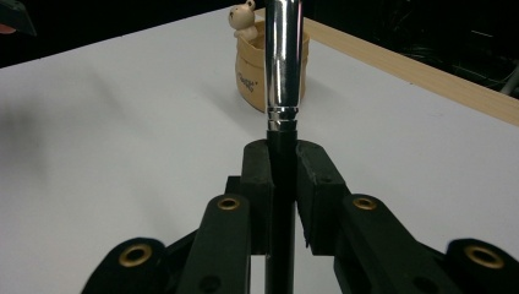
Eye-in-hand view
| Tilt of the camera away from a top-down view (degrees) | 45 |
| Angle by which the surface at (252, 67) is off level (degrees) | 90 |
